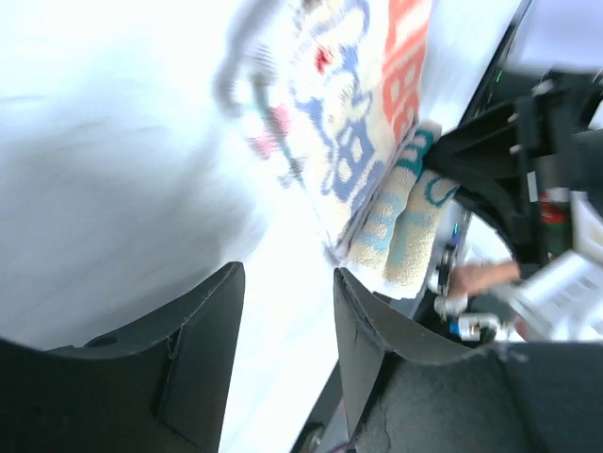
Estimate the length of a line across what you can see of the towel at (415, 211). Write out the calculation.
Real span ~ 4.9 cm
Opposite edges: (377, 196), (439, 221)
Apparent span = sqrt((439 - 377)**2 + (221 - 196)**2) = 67 px
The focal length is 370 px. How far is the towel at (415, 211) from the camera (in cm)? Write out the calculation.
Distance from the camera = focal length * real span / apparent span = 370 * 4.9 / 67 = 27.1 cm
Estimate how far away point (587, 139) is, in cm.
20.2
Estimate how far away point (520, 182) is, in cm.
21.4
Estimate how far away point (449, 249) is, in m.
0.947
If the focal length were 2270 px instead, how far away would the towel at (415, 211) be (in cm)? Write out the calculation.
Distance from the camera = focal length * real span / apparent span = 2270 * 4.9 / 67 = 166.0 cm
